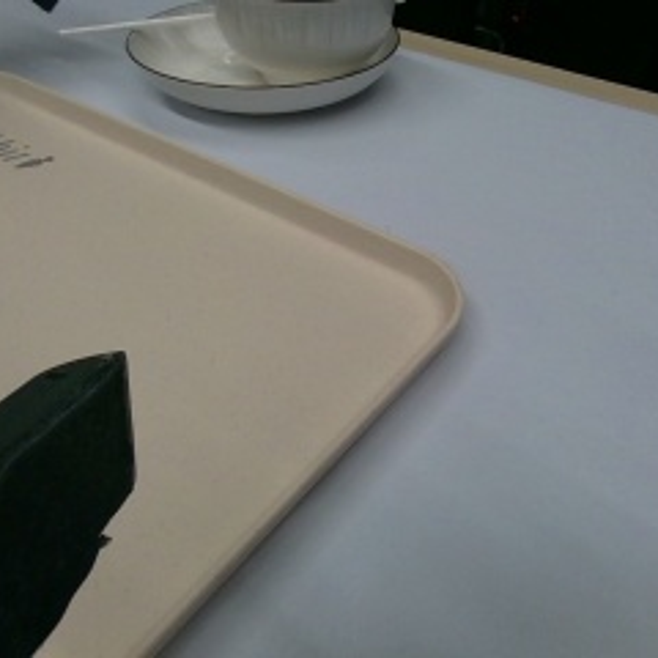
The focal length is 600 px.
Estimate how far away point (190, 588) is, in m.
0.153
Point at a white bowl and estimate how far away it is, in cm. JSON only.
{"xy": [291, 34], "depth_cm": 34.9}
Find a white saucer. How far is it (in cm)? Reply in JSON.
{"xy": [179, 47], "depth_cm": 41.1}
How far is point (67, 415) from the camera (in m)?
0.072
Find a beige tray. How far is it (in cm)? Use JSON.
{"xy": [6, 239], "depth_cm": 27.3}
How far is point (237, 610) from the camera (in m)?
0.159
